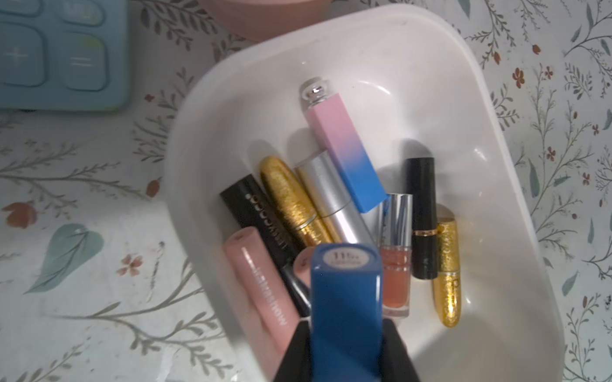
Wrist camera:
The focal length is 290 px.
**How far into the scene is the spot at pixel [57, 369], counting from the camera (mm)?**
Around 158 mm.

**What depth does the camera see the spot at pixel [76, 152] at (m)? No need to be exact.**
Around 0.15 m.

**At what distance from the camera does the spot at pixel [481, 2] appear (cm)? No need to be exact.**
Around 23 cm.

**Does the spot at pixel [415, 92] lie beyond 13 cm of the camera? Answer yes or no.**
Yes.

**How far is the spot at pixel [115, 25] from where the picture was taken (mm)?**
Around 142 mm.

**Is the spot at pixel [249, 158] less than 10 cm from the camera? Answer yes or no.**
No.

